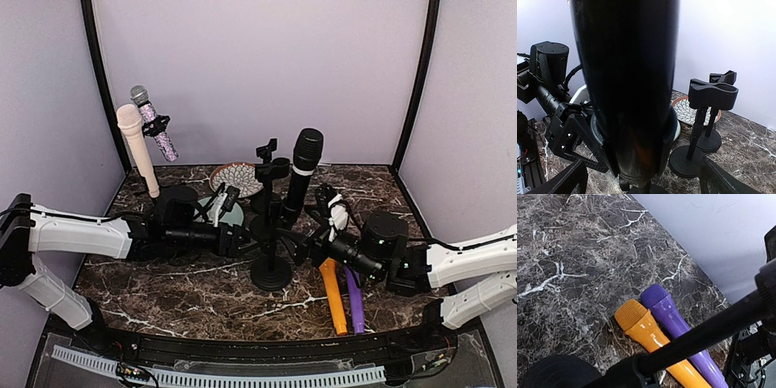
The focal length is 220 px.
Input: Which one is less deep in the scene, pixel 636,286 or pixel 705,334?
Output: Checking pixel 636,286 against pixel 705,334, the one with less depth is pixel 705,334.
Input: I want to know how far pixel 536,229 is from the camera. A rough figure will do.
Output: The depth of pixel 536,229 is 0.33 m.
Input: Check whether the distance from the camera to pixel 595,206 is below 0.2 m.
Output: No
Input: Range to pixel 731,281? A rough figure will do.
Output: Pixel 731,281 lies at roughly 0.68 m from the camera.
